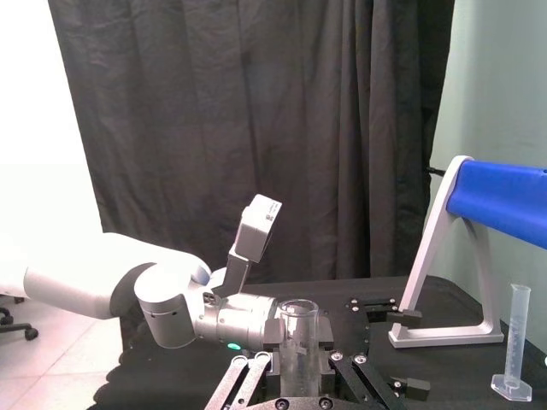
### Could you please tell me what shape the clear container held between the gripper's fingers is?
It is cylindrical.

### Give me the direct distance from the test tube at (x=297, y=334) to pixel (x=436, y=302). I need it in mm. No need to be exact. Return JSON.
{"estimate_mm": 557}

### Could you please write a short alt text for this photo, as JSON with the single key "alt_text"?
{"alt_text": "A white robot arm beside a black-covered table with clear cylindrical containers, in front of a dark curtain."}

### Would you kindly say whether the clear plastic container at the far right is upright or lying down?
It is standing upright.

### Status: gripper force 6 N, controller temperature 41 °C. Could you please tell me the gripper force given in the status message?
6 N

